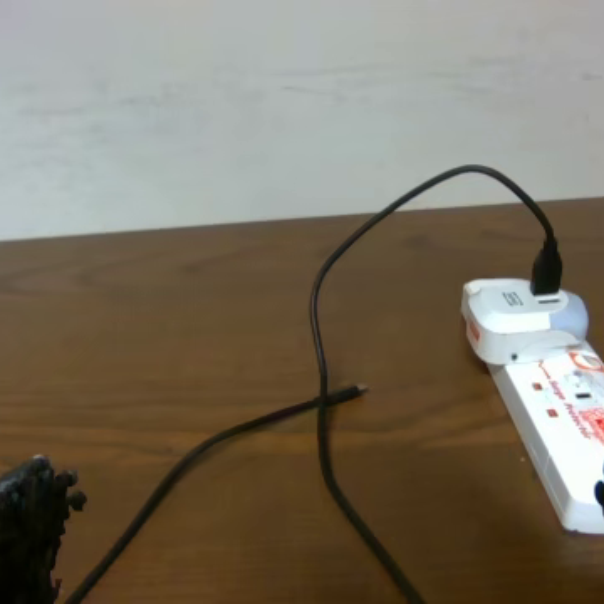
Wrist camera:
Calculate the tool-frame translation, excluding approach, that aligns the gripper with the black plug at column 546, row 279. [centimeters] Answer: right by 14.2 cm; down by 5.7 cm
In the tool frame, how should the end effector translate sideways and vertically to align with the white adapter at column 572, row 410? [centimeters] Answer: right by 13.9 cm; down by 10.5 cm
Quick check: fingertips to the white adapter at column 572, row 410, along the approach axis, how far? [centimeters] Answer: 17.2 cm
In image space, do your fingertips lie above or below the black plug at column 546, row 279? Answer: below
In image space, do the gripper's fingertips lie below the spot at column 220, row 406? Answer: yes
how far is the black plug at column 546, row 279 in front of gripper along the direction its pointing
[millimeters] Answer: 241 mm
